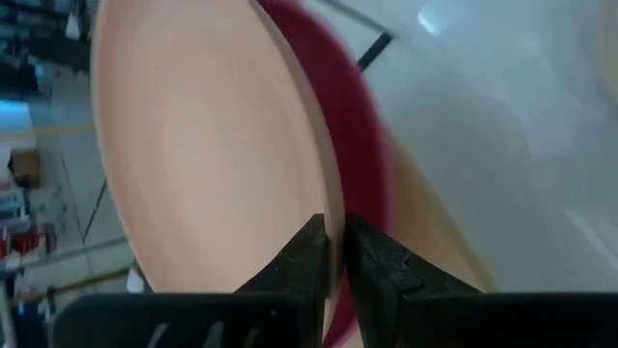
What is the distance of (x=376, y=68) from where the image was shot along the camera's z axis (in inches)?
11.18

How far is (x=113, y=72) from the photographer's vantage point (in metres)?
0.195

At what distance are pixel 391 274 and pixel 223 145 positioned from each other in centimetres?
12.8

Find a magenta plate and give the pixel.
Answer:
[352, 115]

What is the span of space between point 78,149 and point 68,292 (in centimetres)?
189.2

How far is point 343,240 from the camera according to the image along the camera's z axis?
93 millimetres

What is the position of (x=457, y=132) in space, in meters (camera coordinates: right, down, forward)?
(0.116, -0.035, 0.247)

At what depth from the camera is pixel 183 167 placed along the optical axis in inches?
7.77

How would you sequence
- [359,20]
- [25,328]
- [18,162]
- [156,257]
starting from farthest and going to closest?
[18,162]
[25,328]
[359,20]
[156,257]

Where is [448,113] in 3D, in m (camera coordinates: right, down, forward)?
(0.110, -0.051, 0.249)

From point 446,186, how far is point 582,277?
109mm

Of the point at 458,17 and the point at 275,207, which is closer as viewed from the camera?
the point at 275,207

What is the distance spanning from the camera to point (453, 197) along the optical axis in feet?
0.846

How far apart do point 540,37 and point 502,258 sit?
161 mm

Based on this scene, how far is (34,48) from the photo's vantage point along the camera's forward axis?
275.7 cm

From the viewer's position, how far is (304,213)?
0.452ft

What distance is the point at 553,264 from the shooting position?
8.87 inches

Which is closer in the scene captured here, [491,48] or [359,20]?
[491,48]
